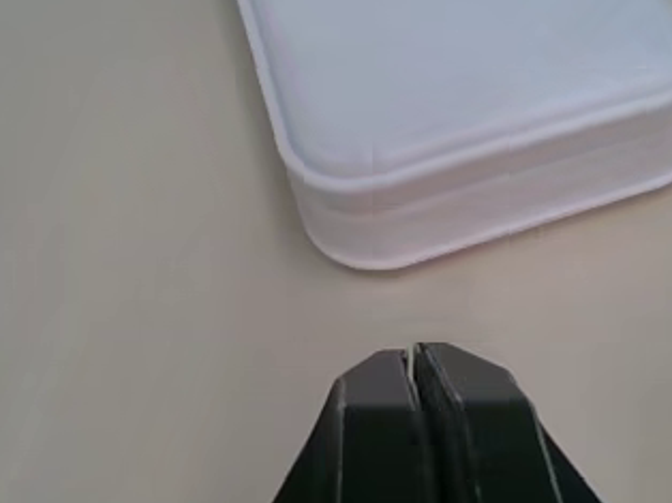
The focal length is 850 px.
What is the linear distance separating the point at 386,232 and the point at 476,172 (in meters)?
0.018

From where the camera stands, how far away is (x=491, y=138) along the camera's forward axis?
0.138 m

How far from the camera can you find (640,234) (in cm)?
15.5

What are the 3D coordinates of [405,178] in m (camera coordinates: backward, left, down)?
(-0.137, -0.011, -0.012)

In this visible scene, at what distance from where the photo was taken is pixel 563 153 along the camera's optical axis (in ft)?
0.469

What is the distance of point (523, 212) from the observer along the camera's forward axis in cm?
15.0

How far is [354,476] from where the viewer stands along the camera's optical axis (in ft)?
0.221

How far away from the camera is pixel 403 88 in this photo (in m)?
0.148

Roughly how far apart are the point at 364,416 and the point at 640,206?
0.336 ft

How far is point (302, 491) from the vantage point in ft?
0.229

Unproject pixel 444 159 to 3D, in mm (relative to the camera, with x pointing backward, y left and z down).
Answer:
(-137, -17, -15)

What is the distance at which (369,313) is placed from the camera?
152 millimetres

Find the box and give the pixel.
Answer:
(435, 22)

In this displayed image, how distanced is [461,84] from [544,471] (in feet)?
0.305
